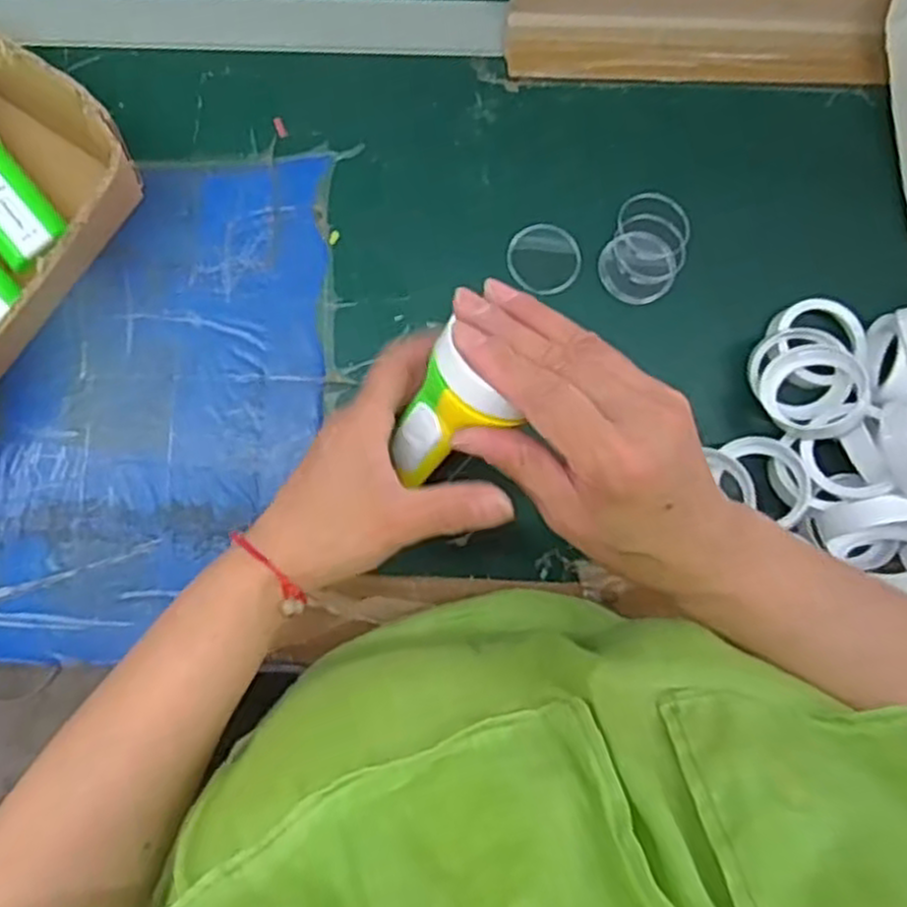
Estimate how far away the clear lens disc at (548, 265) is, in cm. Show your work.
Opposite edges: (506, 260), (581, 260)
True span ≈ 4.9 cm
Apparent span = 581 − 506 = 75 px
Focal length ≈ 770 px
Distance from the camera = focal length × true span / apparent span = 770 × 4.9 / 75 = 50.3 cm
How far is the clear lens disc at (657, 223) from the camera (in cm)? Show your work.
Opposite edges: (620, 208), (690, 239)
True span ≈ 4.9 cm
Apparent span = √((690 − 620)² + (239 − 208)²) = 77 px
Distance from the camera = focal length × true span / apparent span = 770 × 4.9 / 77 = 49.0 cm
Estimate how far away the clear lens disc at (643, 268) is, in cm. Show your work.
Opposite edges: (597, 268), (679, 268)
True span ≈ 5.2 cm
Apparent span = 679 − 597 = 82 px
Distance from the camera = focal length × true span / apparent span = 770 × 5.2 / 82 = 48.8 cm
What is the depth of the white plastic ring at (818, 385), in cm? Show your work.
Opposite edges: (753, 392), (869, 392)
True span ≈ 6.6 cm
Apparent span = 869 − 753 = 116 px
Distance from the camera = focal length × true span / apparent span = 770 × 6.6 / 116 = 43.8 cm
